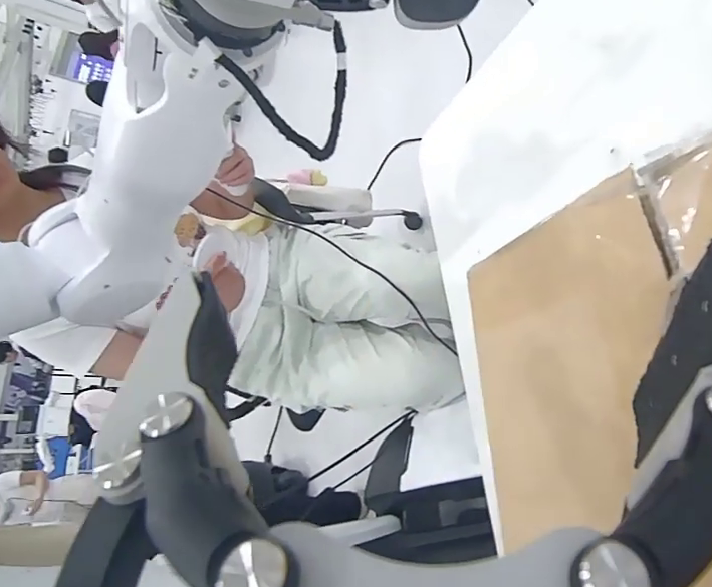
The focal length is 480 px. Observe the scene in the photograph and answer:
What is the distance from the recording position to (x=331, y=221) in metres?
1.085

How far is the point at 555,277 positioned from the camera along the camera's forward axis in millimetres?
195

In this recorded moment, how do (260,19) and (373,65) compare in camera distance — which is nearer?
(260,19)

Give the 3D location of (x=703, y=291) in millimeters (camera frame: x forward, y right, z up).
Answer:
(83, 67, 0)

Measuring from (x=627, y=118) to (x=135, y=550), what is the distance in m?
0.395

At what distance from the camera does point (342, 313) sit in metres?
0.930

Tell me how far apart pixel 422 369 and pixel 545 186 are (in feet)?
1.662

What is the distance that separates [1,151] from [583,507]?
34.25 inches

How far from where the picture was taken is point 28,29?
15.869ft

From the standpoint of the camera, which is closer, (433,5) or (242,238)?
(433,5)

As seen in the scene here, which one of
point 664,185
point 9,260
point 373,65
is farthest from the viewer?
point 373,65

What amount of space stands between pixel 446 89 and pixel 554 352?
1.598m

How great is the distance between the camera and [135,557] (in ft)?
0.265

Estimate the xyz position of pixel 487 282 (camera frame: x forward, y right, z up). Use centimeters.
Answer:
(23.6, 6.3, 0.5)

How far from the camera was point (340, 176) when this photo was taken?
7.296 feet

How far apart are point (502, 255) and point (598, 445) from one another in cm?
9.6

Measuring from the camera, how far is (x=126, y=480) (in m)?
0.084

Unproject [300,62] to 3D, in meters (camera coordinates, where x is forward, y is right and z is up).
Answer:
(2.826, -0.356, 1.367)

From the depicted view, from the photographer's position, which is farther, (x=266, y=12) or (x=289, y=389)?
(x=289, y=389)

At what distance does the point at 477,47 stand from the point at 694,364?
1.666m

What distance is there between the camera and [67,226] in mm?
482

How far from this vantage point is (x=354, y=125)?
217.9 centimetres

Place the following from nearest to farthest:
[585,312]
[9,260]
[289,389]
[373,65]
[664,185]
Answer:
[664,185]
[585,312]
[9,260]
[289,389]
[373,65]
